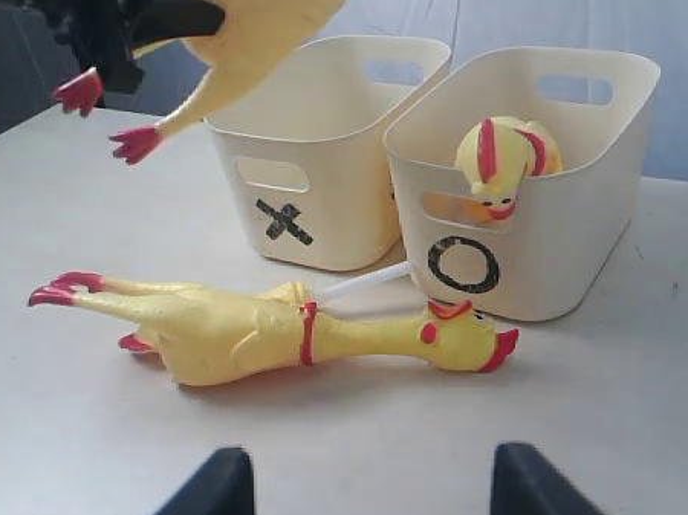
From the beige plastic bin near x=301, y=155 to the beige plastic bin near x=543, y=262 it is 21.9 centimeters.
